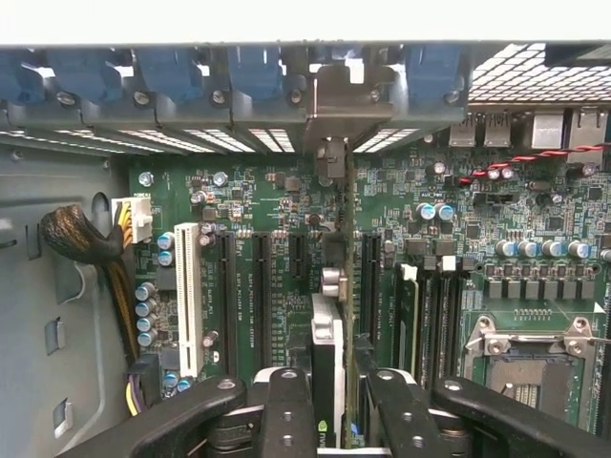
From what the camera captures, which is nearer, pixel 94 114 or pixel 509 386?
pixel 94 114

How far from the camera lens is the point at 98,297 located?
0.193 m

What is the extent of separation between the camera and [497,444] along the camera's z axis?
8.8 centimetres

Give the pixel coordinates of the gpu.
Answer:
[326, 344]

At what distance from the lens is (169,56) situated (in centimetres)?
8.3

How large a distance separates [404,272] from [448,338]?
2.16 inches

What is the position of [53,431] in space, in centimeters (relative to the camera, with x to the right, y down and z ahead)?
(-10.8, 8.6, 16.1)

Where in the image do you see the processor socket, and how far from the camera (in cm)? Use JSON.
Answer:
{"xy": [530, 358], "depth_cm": 21.6}

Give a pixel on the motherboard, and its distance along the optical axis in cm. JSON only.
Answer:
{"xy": [278, 204], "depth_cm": 21.0}

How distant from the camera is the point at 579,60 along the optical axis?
0.076 metres

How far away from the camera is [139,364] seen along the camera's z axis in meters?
0.210

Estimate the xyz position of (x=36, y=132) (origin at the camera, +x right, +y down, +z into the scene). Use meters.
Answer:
(-0.081, -0.031, 0.113)

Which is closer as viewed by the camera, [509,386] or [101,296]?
[101,296]

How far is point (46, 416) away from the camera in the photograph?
15.7 cm

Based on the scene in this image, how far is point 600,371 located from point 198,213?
253 mm

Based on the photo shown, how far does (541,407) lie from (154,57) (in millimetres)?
265

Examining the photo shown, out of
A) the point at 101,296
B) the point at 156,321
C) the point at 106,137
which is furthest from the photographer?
the point at 156,321

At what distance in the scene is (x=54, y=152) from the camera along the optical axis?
15.8cm

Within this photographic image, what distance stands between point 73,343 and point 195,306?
6.0 centimetres

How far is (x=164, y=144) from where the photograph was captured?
155 millimetres
